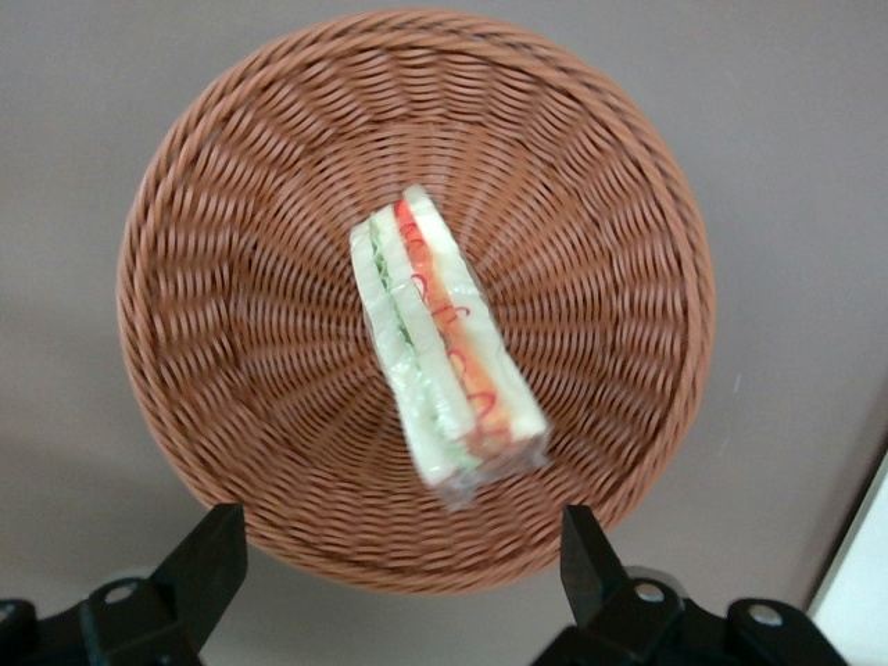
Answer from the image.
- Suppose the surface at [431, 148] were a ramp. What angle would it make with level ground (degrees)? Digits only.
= 7
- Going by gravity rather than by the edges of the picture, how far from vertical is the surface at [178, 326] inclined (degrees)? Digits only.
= 32
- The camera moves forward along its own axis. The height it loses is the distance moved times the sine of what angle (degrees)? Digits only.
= 76
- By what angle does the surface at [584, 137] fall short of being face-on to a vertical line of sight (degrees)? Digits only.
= 62
